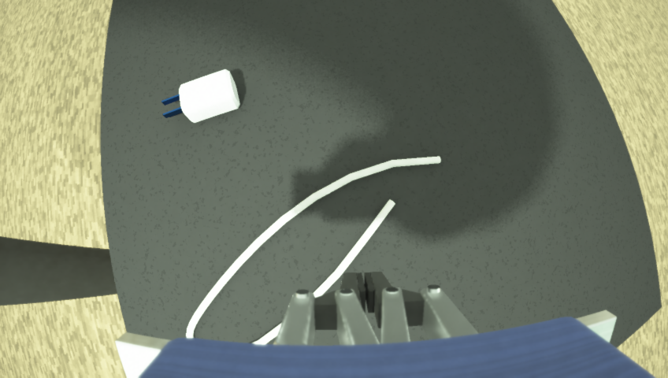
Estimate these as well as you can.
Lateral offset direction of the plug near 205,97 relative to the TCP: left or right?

Left, judging by the image.

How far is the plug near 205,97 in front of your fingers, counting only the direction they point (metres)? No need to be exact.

Estimated 0.10 m.

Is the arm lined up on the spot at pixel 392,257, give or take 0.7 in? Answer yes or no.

No

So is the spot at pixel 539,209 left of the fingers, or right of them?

Right, I think.

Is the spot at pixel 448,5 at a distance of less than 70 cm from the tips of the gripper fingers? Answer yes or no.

Yes

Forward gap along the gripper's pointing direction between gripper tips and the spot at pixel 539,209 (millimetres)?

That'd be 120 mm.

